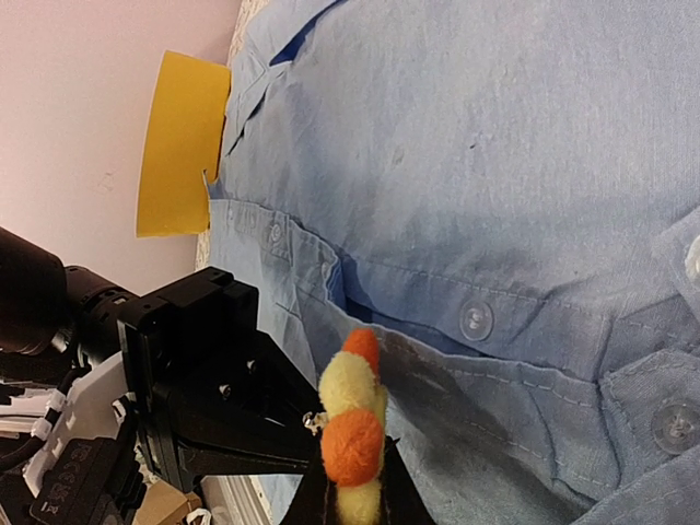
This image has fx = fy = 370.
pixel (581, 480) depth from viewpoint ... 0.06 metres.
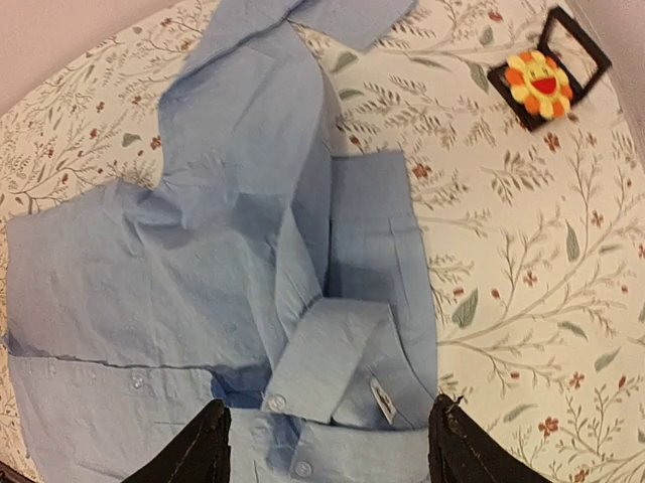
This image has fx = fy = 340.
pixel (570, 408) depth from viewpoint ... 0.22 metres.
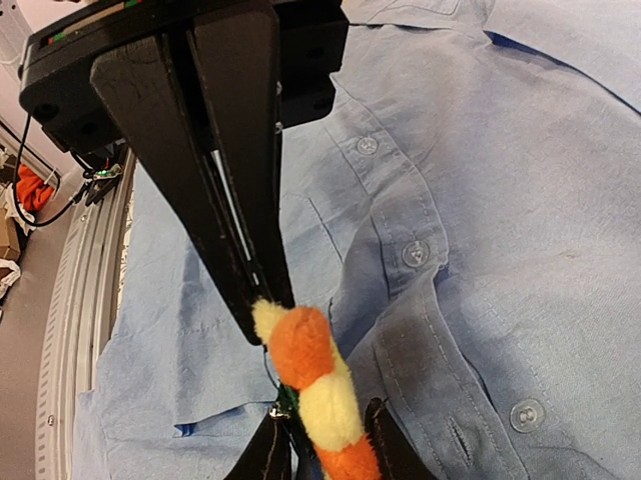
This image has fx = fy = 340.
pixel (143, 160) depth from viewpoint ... 0.06 metres.
